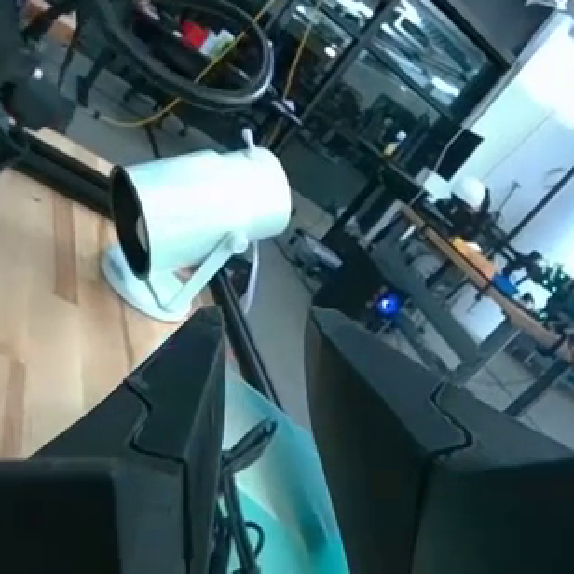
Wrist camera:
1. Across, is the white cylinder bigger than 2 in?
Yep
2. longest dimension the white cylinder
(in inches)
6.8 in
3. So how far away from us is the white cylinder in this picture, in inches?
21.3 in
